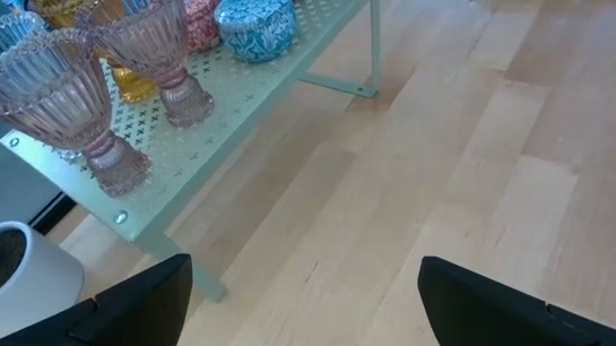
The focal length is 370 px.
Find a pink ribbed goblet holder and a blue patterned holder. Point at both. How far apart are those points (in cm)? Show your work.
Pink ribbed goblet holder: at (42, 89), depth ≈ 18.4 cm
Blue patterned holder: at (256, 22), depth ≈ 26.8 cm
Difference across the image ≈ 13.0 cm
Depth difference = 26.8 − 18.4 = 8.4 cm
Total distance = √(difference across the image² + depth difference²) = √(13.0² + 8.4²) = 15.5 cm
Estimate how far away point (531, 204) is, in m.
0.319
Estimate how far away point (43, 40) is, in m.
0.215
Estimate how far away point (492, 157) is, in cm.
35.5
